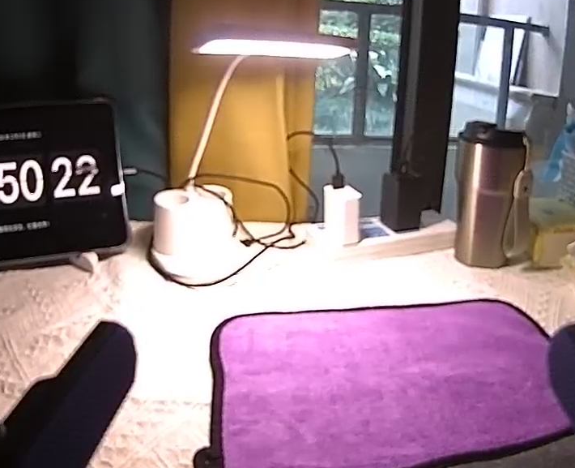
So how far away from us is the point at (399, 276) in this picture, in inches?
21.4 inches

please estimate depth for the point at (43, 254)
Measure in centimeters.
51.1 centimeters

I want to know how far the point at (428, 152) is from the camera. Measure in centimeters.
74.0 centimeters

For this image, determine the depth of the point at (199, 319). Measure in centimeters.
45.5 centimeters

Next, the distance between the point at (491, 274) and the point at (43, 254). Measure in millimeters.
513 millimeters

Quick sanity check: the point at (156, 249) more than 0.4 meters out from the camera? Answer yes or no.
Yes

